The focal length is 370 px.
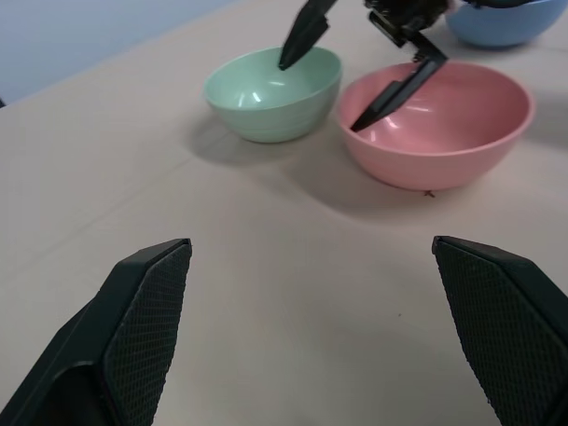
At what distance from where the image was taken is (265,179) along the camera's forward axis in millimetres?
314

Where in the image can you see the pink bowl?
(447, 114)

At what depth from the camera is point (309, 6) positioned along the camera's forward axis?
0.876 ft

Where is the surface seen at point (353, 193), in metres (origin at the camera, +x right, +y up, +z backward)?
(0.053, 0.015, -0.279)

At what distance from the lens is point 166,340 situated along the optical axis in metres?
0.079

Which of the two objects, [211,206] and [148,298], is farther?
[211,206]

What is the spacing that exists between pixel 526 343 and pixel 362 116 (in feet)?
0.807

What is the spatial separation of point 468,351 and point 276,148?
0.918ft

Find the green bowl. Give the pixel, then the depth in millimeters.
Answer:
[270, 90], 392 millimeters

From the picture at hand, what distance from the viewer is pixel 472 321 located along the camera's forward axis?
8.3 centimetres

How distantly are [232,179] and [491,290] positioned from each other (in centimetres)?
26.8

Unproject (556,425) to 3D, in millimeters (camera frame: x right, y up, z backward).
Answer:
(45, -35, -60)

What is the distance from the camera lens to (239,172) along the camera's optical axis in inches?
12.94

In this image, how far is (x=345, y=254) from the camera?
241 millimetres

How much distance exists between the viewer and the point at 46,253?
0.297 metres

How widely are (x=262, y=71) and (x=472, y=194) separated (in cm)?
25.3

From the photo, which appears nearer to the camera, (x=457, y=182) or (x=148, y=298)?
(x=148, y=298)

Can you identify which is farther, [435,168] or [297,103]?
[297,103]

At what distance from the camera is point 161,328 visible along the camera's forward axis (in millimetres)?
76
